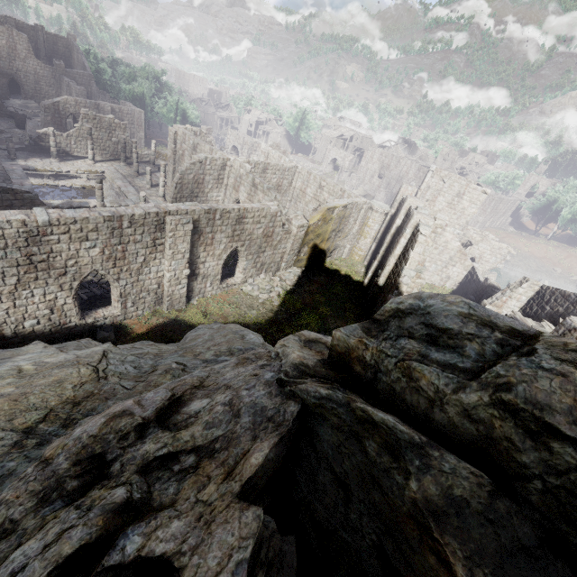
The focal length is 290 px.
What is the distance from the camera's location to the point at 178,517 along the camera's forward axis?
179cm

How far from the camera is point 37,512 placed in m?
1.87

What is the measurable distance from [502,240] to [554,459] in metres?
68.0

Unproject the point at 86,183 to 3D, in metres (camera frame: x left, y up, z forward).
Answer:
(20.95, 10.87, 29.86)

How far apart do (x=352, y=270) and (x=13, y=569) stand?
28.6 metres

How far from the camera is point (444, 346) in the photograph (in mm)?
2395

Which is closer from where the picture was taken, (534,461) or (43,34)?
(534,461)

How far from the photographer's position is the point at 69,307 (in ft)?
45.9

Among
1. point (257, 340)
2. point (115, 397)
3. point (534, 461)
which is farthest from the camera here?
point (257, 340)

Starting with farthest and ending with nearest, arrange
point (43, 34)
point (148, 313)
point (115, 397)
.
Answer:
point (43, 34)
point (148, 313)
point (115, 397)

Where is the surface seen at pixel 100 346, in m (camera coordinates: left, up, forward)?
(3.22, -1.00, 4.95)

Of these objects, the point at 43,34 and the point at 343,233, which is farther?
the point at 43,34

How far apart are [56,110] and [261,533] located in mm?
56122

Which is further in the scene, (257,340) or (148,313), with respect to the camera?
(148,313)

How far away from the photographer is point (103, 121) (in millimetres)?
34438

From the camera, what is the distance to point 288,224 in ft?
74.0

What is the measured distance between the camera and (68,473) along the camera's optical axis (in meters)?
2.07

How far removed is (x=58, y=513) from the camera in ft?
6.07

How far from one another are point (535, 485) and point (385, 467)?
0.88 m

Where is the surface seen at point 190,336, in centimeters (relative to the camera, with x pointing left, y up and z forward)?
(213, -105, 629)

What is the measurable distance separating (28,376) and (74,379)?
0.66 m

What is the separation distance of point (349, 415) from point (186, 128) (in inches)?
1448

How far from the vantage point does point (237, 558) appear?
60.6 inches
